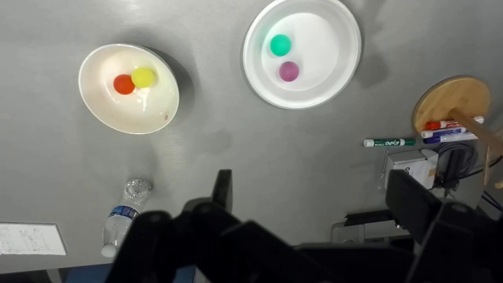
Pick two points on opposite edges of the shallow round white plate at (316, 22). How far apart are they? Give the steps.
Actual size ≈ 22.4 cm
Opposite edges: (243, 54), (360, 54)
Size in the image = 360 − 243 = 117 px
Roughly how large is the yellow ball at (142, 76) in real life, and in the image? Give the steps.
Actual size ≈ 3.7 cm
Opposite edges: (142, 67), (142, 87)
Size in the image = 87 − 67 = 20 px
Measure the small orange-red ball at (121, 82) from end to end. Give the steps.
Actual size ≈ 3.7 cm
Opposite edges: (119, 75), (127, 94)
Size in the image = √((127 − 119)² + (94 − 75)²) = 21 px
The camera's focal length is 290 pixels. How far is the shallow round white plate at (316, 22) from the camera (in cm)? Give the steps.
Depth = focal length × actual size ÷ size in the image = 290 × 22.4 ÷ 117 = 55.5 cm
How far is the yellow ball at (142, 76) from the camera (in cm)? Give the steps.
Depth = focal length × actual size ÷ size in the image = 290 × 3.7 ÷ 20 = 53.6 cm
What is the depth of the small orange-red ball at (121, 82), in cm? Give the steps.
Depth = focal length × actual size ÷ size in the image = 290 × 3.7 ÷ 21 = 51.1 cm
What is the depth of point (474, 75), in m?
0.610
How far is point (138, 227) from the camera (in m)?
0.103
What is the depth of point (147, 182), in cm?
73.5
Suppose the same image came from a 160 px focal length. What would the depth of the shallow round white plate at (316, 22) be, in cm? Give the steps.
Depth = focal length × actual size ÷ size in the image = 160 × 22.4 ÷ 117 = 30.6 cm
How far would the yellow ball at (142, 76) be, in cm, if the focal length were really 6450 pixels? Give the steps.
Depth = focal length × actual size ÷ size in the image = 6450 × 3.7 ÷ 20 = 1193.2 cm
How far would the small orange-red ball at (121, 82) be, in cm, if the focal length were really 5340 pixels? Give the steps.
Depth = focal length × actual size ÷ size in the image = 5340 × 3.7 ÷ 21 = 940.9 cm
